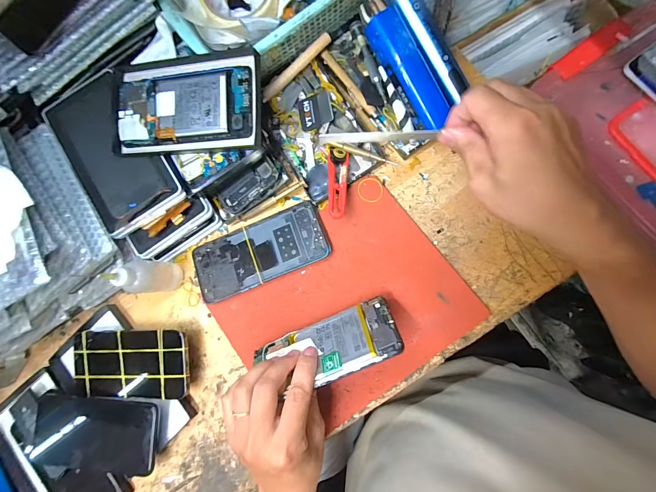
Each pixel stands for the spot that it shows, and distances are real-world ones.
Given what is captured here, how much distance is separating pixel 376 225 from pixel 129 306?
1.078 ft

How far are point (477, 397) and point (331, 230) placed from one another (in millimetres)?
248

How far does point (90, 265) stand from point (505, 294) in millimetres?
438

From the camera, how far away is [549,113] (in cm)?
22.0

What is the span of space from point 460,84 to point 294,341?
0.324 meters

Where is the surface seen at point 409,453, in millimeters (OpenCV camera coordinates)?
(84, 216, 328)

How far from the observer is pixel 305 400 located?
0.278 metres

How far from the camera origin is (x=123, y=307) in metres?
0.402

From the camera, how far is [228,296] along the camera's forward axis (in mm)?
372

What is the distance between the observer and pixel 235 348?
37.3 centimetres

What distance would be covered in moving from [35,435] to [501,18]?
2.654ft

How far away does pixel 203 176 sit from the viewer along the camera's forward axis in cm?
35.2

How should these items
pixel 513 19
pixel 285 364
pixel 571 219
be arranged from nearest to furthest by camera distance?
pixel 571 219, pixel 285 364, pixel 513 19

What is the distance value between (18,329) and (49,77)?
266 millimetres

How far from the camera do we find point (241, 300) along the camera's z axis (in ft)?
1.226

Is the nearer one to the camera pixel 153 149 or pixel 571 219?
pixel 571 219

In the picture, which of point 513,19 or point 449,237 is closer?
point 449,237

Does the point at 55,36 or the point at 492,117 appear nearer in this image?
the point at 492,117

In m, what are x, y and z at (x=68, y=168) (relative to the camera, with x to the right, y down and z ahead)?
(-0.290, -0.087, 0.353)

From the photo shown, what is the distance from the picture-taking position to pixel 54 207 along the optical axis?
0.324 m

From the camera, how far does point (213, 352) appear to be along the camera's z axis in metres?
0.379

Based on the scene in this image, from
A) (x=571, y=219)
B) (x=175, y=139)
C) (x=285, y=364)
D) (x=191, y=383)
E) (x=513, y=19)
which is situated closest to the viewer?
(x=571, y=219)

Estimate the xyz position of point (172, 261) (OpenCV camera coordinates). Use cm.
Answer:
(-19.6, 2.0, 39.9)
